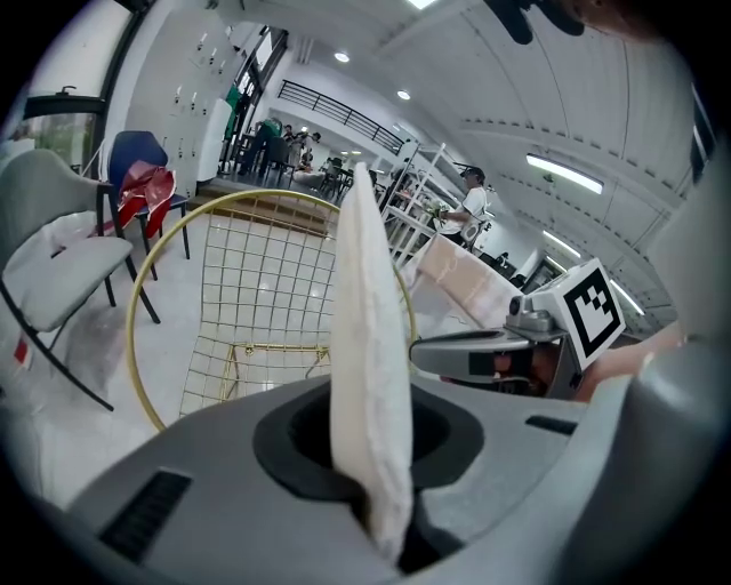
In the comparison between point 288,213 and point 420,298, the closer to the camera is point 420,298.
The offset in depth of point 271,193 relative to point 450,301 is -43.1 cm.
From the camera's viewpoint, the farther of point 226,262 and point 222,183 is point 222,183.
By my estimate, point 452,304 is 71.9 cm from the camera.
